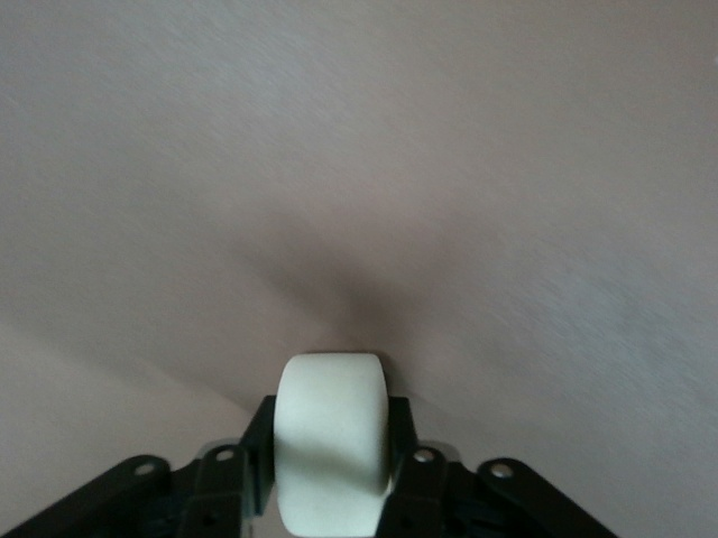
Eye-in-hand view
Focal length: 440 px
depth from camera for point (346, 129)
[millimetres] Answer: around 144 mm
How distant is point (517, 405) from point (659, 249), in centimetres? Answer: around 7.4 cm
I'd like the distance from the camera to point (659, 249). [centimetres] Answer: around 14.8 cm
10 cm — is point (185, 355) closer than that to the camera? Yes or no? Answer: no
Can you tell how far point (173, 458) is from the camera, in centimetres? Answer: around 17.4 cm
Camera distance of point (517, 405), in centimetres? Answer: around 16.3 cm
